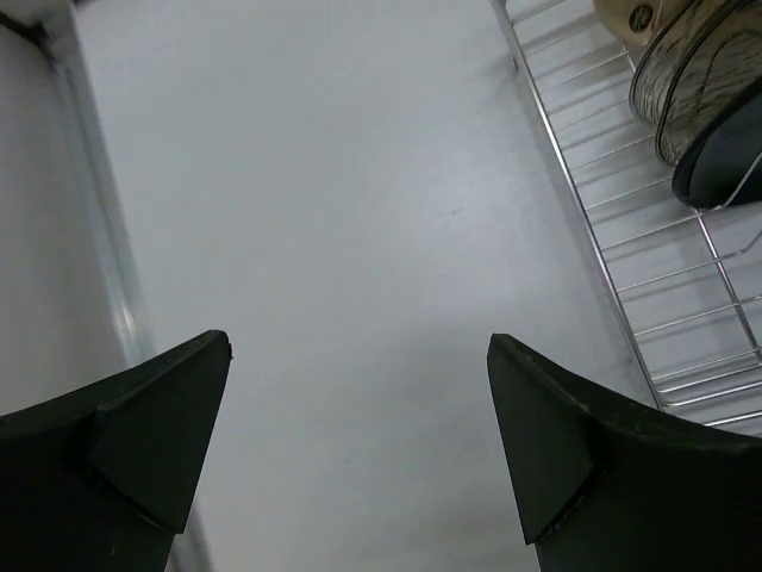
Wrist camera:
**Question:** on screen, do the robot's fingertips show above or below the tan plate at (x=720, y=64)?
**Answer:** Below.

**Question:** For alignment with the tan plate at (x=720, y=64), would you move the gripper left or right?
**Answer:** Right.

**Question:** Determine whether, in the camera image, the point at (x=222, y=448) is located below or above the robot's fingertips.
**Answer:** Below.

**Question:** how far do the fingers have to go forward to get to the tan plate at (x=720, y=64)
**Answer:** 165 mm.

